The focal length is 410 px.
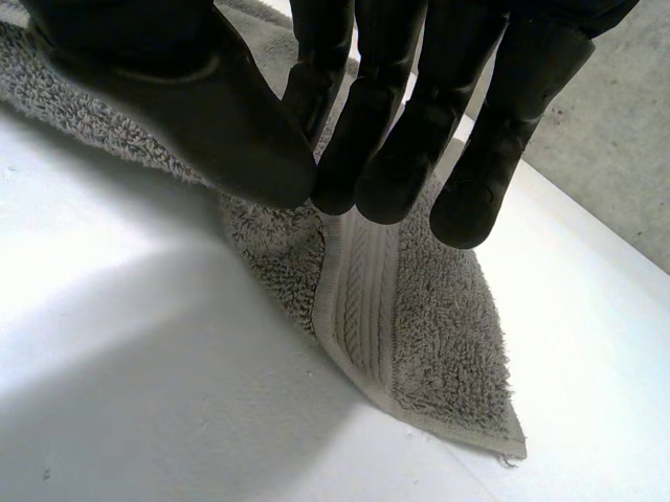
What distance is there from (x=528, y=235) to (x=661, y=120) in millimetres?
256

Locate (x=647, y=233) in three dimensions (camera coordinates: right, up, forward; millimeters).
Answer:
(421, 18, 544)

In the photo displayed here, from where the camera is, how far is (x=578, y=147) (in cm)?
56.2

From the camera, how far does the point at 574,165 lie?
571mm

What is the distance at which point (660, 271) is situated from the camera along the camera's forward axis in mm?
530

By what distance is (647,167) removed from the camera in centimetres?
52.6

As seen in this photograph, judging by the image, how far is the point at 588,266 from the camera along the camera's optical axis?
45.5cm

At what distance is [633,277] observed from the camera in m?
0.48

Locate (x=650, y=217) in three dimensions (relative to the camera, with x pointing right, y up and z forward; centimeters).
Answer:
(42.0, 4.0, 53.7)

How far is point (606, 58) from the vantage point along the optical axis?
51.9 cm

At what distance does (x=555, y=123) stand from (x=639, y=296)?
0.26m

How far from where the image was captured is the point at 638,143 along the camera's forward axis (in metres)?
0.52

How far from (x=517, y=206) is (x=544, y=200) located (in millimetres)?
81

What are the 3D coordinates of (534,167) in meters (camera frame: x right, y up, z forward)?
(0.296, 0.116, 0.599)

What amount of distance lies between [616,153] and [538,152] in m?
0.09

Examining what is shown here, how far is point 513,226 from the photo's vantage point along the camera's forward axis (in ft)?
1.43
